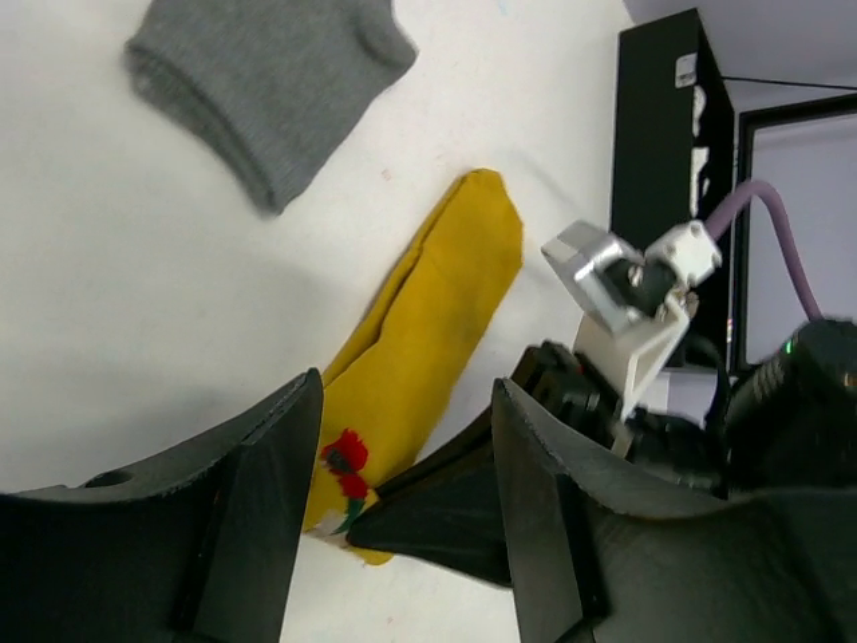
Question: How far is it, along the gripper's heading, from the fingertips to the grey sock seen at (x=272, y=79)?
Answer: 129 mm

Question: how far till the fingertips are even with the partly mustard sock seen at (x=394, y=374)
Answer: 72 mm

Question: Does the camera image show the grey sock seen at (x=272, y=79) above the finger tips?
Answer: Yep

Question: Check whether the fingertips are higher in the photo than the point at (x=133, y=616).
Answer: Yep

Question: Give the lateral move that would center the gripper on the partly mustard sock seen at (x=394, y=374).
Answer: 12 mm left

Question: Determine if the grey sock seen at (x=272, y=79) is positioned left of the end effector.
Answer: Yep

